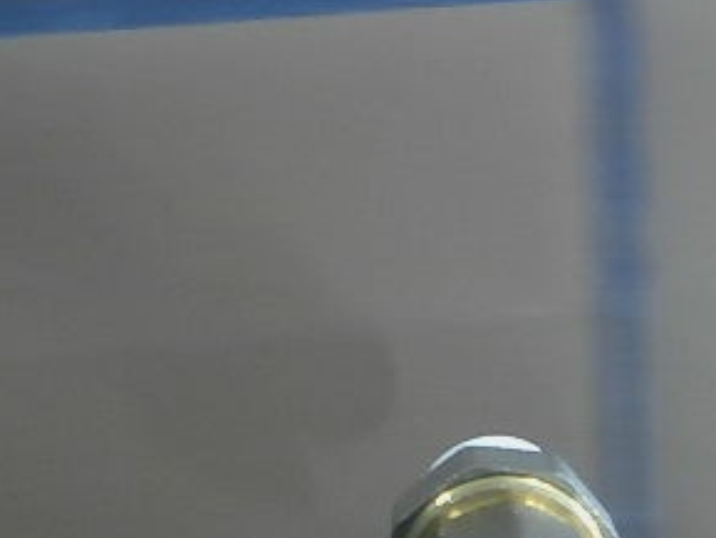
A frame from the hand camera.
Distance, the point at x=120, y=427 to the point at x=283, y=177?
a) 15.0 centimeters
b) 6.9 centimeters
b
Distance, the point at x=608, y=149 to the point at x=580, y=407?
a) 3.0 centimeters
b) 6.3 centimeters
b
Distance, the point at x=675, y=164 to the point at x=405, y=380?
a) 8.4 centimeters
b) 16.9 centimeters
a
